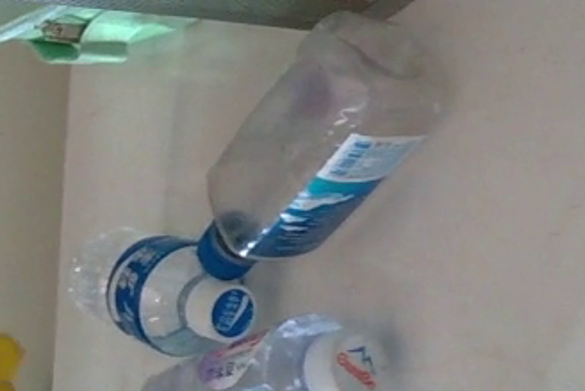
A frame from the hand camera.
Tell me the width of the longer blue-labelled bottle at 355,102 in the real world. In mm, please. 59 millimetres
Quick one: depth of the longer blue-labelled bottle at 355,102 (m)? 0.263 metres
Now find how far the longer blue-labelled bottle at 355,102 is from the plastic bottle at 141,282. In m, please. 0.179 metres
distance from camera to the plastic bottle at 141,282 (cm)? 37.1 centimetres
